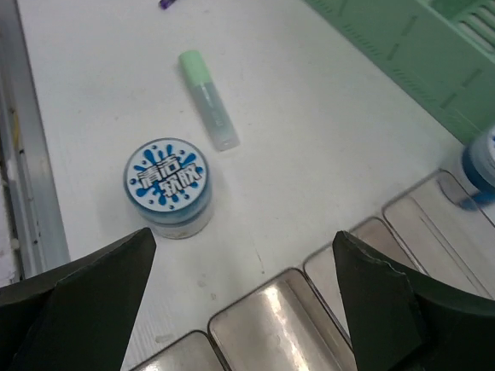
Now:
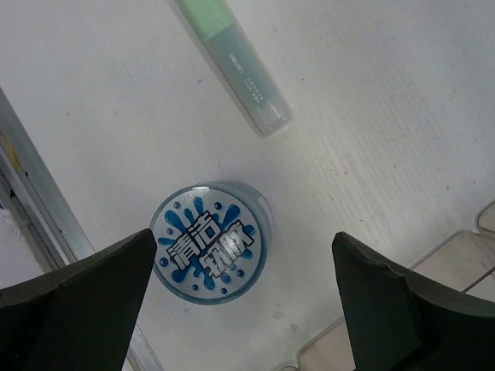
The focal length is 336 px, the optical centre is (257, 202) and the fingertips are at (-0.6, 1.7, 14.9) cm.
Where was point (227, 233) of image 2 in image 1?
[183, 170]
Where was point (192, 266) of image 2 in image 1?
[153, 187]
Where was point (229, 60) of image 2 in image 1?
[204, 99]
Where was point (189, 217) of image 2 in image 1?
[160, 156]
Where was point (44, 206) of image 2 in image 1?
[24, 179]
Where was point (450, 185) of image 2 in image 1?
[339, 204]
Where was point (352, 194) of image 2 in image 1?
[273, 199]
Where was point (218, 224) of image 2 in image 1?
[179, 163]
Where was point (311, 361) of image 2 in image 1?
[220, 328]
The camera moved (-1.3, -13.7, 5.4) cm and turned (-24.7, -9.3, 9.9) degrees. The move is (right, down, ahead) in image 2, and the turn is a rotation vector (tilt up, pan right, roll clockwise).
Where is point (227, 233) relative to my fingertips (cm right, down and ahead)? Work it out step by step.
In image 1: (183, 170)
Lens distortion: small
Without the rotation = (183, 170) rotated by (24.7, 9.3, -9.9) degrees = (214, 21)
Parallax in y = 21 - 233 = -212 px
Pixels from centre = 21 - 202 = -181 px
Depth = (focal length * move down - pixels from centre * move ahead) / parallax = (336 * (-13.7) - (-181) * 5.4) / (-212) = (-4603.2 - (-977.4)) / (-212) = -3625.8 / (-212) = 17.1 cm
Right of the camera = (x - centre x) * depth / focal length = (227 - 257) * 17.1 / 336 = -1.5 cm
Down from the camera = (y - centre y) * depth / focal length = (233 - 202) * 17.1 / 336 = 1.6 cm
Offset = (right, down, depth) - fingertips = (-1.5, 1.6, 17.1) - (-0.6, 1.7, 14.9) = (-0.9, -0.1, 2.2) cm
Would closing now pinch that exact spot? maybe
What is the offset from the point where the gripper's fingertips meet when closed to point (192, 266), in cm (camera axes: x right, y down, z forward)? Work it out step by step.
In image 1: (153, 187)
Lens distortion: small
Without the rotation = (153, 187) rotated by (24.7, 9.3, -9.9) degrees = (189, 49)
Parallax in y = 49 - 266 = -217 px
Pixels from centre = 49 - 202 = -153 px
Depth = (focal length * move down - pixels from centre * move ahead) / parallax = (336 * (-13.7) - (-153) * 5.4) / (-217) = (-4603.2 - (-826.2)) / (-217) = -3777 / (-217) = 17.4 cm
Right of the camera = (x - centre x) * depth / focal length = (192 - 257) * 17.4 / 336 = -3.4 cm
Down from the camera = (y - centre y) * depth / focal length = (266 - 202) * 17.4 / 336 = 3.3 cm
Offset = (right, down, depth) - fingertips = (-3.4, 3.3, 17.4) - (-0.6, 1.7, 14.9) = (-2.8, 1.6, 2.5) cm
Would closing now pinch that exact spot? no
